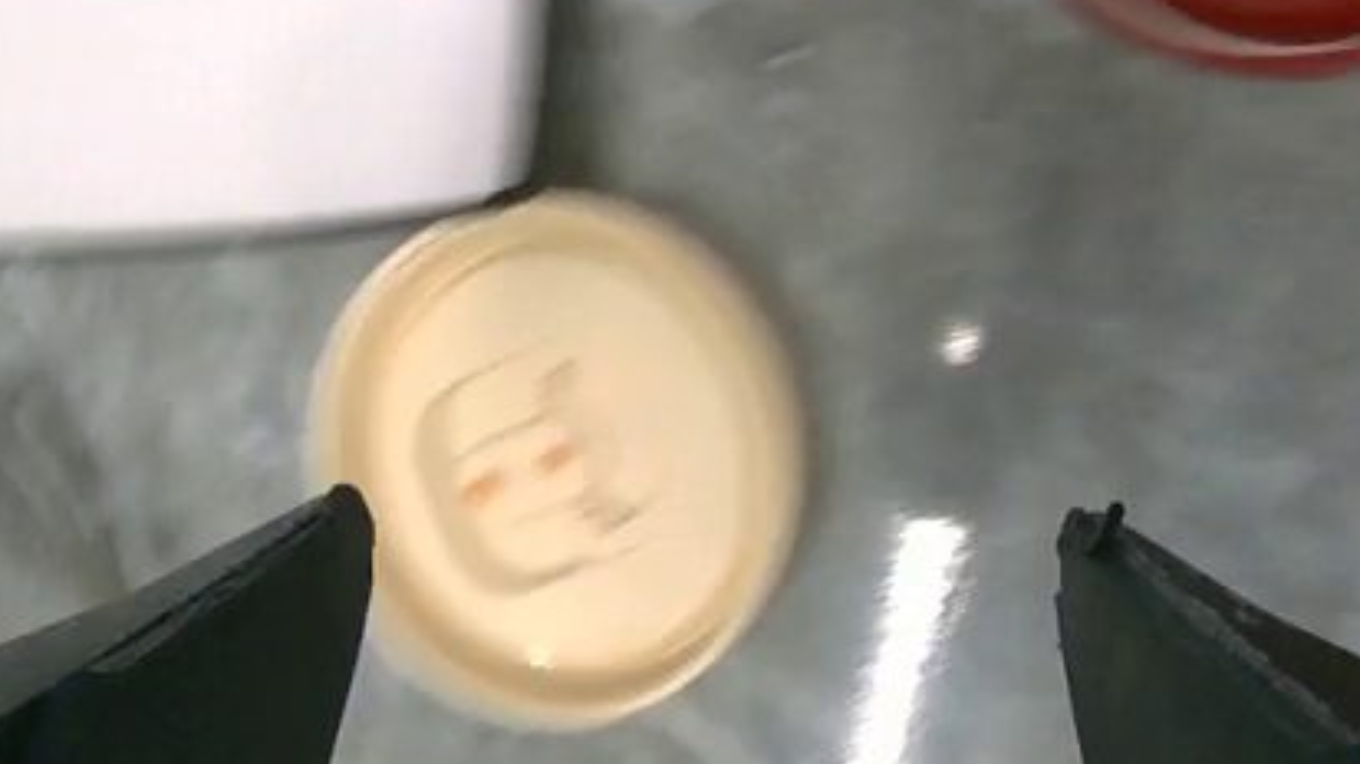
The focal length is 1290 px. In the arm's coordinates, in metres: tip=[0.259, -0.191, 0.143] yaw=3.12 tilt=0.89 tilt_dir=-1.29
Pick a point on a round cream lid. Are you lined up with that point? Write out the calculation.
Round cream lid: at (558, 459)
Going straight down, the gripper lands at: (953, 442)
Offset right in the image ≈ -0.090 m
Offset up in the image ≈ -0.007 m
Image right, in the arm's axes = (cos(yaw), sin(yaw)) = (cos(3.12), sin(3.12)) = (-1.000, 0.022)
Image up, in the arm's axes = (-sin(yaw), cos(yaw)) = (-0.022, -1.000)
Move = offset right × image right + offset up × image up = -0.090 × (-1.000, 0.022) + (-0.007) × (-0.022, -1.000) = (0.090, 0.005) m
New position = tip + move = (0.259, -0.191) + (0.090, 0.005) = (0.349, -0.186) m
Distance to move = √(0.090² + 0.005²) = 0.090 m
Lined up (within 0.02 m)? 0.090 ≥ 0.02, so no
